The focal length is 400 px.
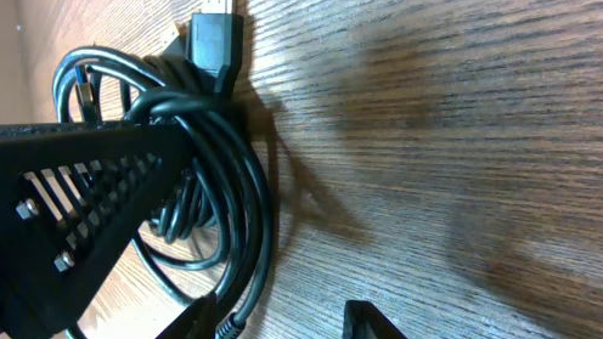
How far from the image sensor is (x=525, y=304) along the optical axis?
91 millimetres

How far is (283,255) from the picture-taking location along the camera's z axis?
6.28 inches

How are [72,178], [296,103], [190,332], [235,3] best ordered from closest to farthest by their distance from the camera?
[190,332] < [72,178] < [296,103] < [235,3]

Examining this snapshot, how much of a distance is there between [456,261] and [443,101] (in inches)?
1.62

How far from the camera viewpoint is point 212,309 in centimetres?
8.9

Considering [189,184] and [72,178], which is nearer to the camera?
[72,178]

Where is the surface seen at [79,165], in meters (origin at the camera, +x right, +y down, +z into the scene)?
(-0.072, -0.001, 0.124)

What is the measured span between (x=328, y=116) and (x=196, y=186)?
69mm

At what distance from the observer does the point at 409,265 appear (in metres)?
0.114

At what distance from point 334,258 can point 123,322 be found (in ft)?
1.083

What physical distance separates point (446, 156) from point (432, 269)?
3.1cm

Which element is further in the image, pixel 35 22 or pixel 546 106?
pixel 35 22

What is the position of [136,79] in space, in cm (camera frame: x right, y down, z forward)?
(-7.0, -3.8, 16.4)

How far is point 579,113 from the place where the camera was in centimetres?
7.9

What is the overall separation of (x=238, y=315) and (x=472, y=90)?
131 millimetres

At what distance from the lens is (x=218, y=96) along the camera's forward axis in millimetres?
160

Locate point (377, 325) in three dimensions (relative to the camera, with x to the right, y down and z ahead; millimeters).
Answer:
(15, 30, 77)

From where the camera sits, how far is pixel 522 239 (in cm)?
9.0

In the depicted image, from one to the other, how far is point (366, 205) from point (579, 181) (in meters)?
0.056

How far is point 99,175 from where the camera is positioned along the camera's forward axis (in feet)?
0.421

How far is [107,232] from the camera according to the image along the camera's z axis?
128 millimetres

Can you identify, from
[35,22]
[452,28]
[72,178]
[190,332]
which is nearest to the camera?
[190,332]

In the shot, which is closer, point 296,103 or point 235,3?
point 296,103
